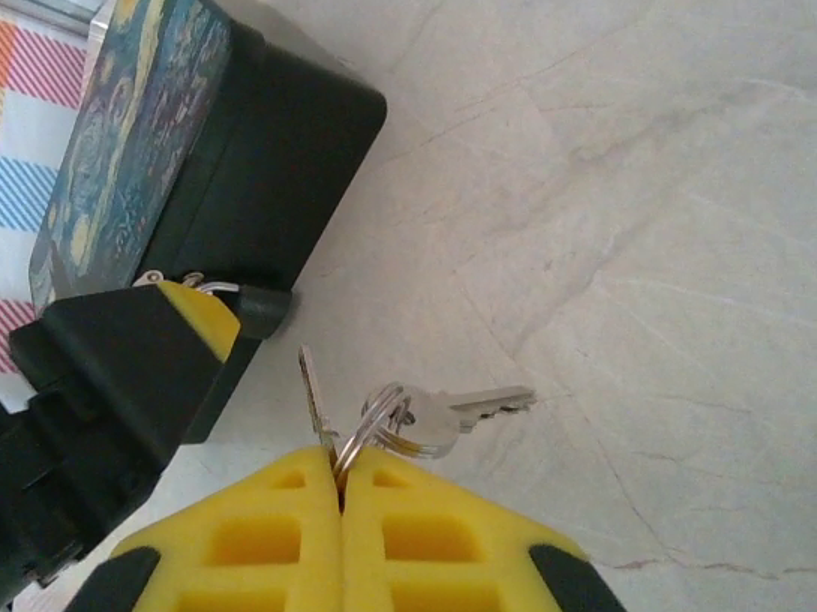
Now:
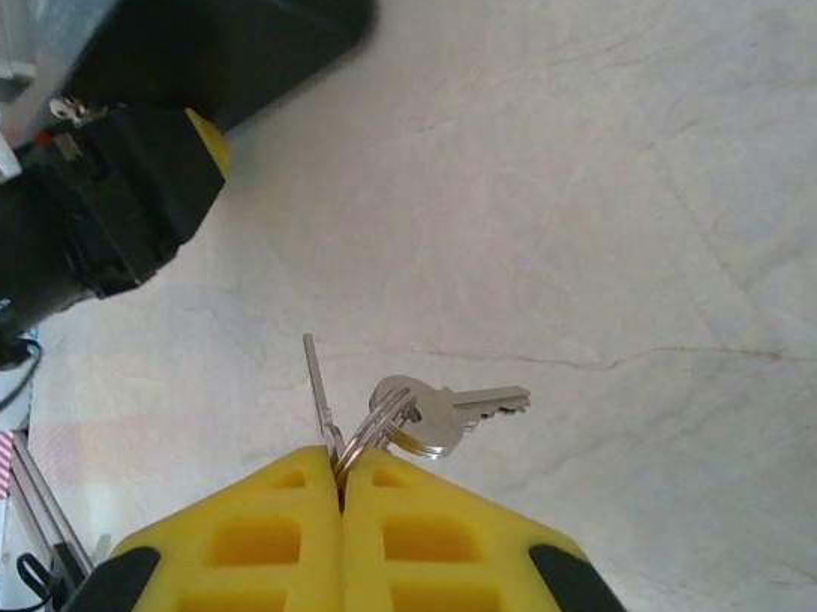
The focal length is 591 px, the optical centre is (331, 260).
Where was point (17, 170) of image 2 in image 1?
moved
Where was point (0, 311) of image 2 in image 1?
moved
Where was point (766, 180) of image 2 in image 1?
[513, 287]
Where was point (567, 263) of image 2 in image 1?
[418, 358]
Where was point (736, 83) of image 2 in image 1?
[491, 229]
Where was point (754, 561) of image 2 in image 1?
hidden
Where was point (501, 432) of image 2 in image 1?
hidden
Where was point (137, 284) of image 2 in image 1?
moved
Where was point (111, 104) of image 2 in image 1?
moved
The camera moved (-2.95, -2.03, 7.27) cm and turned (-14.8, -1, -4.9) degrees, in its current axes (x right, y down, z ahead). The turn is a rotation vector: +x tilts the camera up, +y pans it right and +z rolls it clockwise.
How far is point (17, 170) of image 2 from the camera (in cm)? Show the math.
Match in image 1: it moved, so can't triangulate
Depth by eye ≈ 22.3 cm
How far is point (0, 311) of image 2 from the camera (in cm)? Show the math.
Match in image 1: it moved, so can't triangulate
Depth by eye ≈ 20.3 cm
